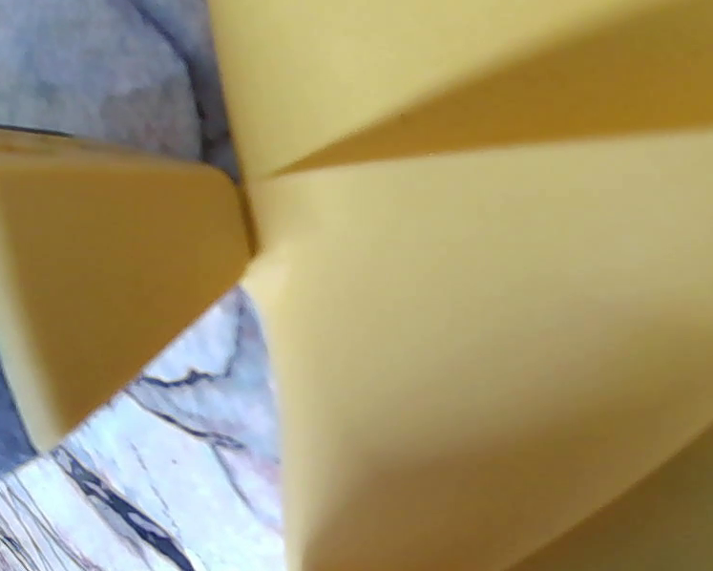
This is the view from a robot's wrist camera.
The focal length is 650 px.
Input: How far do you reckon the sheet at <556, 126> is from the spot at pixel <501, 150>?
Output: 0.3 inches
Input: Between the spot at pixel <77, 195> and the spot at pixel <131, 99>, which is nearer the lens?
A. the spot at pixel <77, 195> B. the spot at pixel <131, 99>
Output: A
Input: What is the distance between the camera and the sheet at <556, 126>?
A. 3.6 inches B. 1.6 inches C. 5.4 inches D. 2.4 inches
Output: D
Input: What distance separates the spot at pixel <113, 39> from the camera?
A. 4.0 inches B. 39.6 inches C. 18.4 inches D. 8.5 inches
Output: A
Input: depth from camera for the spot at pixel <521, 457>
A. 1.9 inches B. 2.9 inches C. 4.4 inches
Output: B
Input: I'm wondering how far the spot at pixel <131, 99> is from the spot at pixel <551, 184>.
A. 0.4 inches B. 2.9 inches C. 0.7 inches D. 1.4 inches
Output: B
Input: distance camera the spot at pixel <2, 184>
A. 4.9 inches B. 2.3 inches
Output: B
